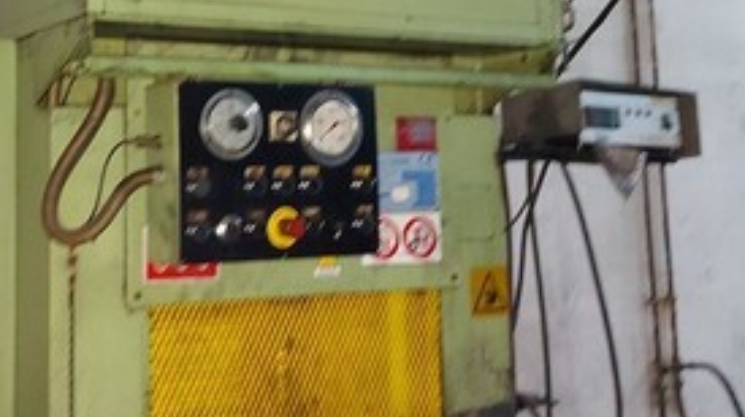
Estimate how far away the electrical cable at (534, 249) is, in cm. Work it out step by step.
Opposite edges: (547, 160), (545, 339)
Actual size ≈ 33.7 cm
Size in pixels = √((547 - 545)² + (339 - 160)²) = 179 px
Focal length ≈ 1130 px
Depth = focal length × actual size / size in pixels = 1130 × 33.7 / 179 = 212.7 cm
